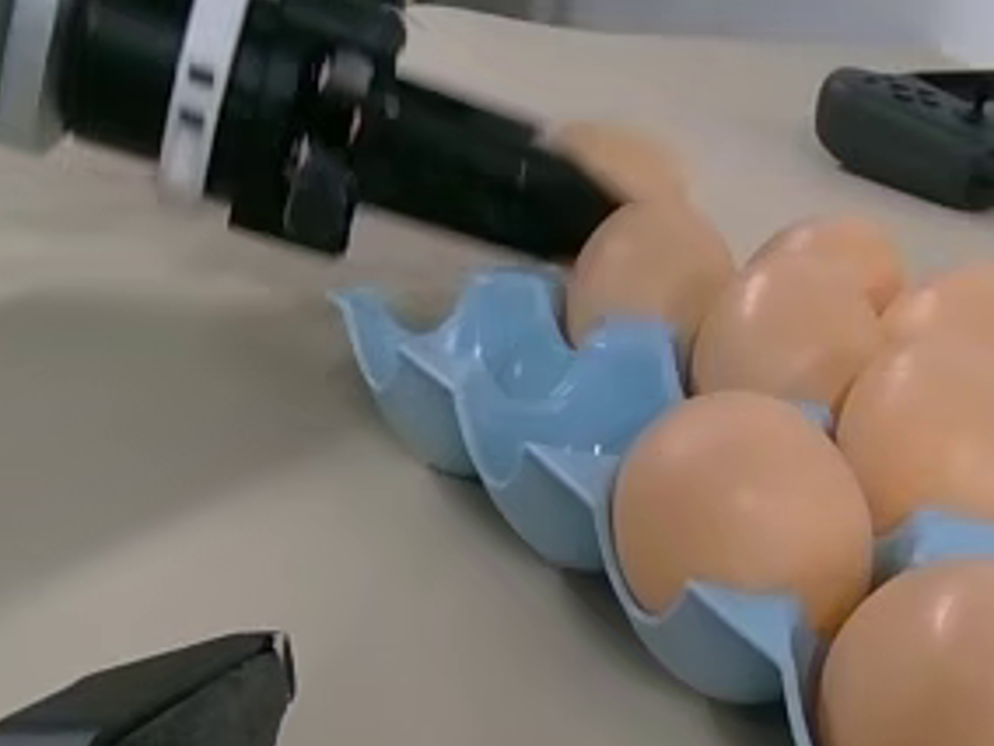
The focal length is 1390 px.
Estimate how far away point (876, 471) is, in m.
0.261
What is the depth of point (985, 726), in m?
0.198
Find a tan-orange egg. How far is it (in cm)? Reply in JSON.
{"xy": [736, 499], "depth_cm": 22.7}
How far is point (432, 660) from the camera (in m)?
0.251
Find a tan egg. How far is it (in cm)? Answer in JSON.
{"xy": [971, 674], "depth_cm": 20.1}
